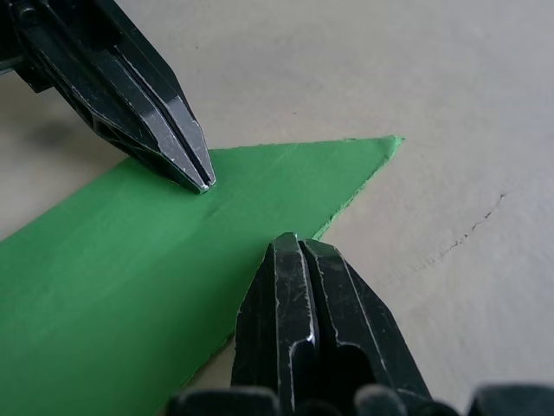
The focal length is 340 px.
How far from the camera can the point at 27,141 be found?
13.7cm

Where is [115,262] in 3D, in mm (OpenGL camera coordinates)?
(-50, -18, -106)

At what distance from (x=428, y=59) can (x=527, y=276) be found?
10.5cm

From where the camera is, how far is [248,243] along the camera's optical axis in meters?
0.106

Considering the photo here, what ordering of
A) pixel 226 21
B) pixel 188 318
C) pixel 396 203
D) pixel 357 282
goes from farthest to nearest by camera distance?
pixel 226 21 → pixel 396 203 → pixel 188 318 → pixel 357 282

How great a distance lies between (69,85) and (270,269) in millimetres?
85

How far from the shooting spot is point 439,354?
0.089 meters

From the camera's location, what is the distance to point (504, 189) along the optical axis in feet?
0.381

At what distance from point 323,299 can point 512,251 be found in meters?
0.075

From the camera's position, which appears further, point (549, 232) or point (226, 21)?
point (226, 21)

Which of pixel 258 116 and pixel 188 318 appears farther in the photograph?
pixel 258 116

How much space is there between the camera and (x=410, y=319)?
94 millimetres

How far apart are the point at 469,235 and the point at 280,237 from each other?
62 mm

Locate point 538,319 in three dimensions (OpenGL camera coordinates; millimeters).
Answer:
(73, -32, -93)

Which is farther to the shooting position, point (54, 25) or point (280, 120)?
point (280, 120)

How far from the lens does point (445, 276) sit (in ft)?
0.328

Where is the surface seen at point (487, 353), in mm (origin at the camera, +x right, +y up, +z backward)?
(56, -39, -88)

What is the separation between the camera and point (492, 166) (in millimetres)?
121

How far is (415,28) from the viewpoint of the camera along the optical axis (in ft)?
0.553

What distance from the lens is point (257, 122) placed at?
0.138m

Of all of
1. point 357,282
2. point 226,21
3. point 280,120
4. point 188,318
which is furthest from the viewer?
point 226,21

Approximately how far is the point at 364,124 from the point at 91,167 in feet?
0.353
